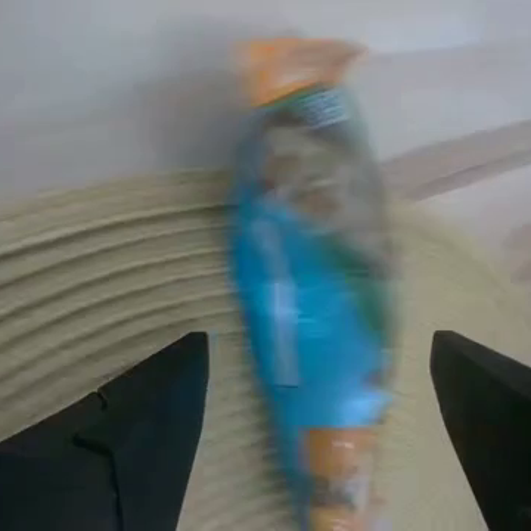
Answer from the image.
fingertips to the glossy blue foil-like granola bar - 1.2 cm
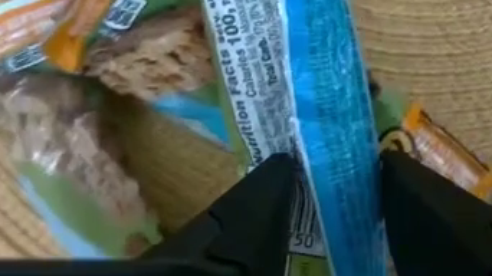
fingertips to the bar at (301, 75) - 2.8 cm
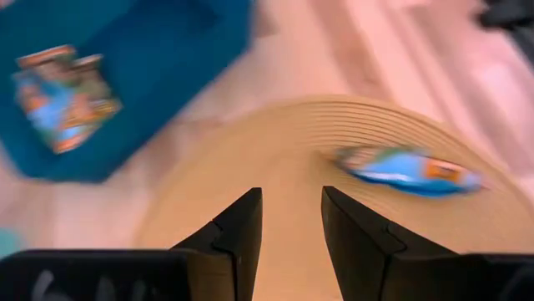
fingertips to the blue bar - 15.9 cm
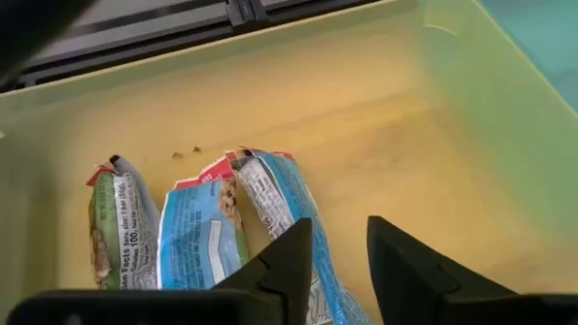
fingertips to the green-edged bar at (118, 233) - 11.0 cm
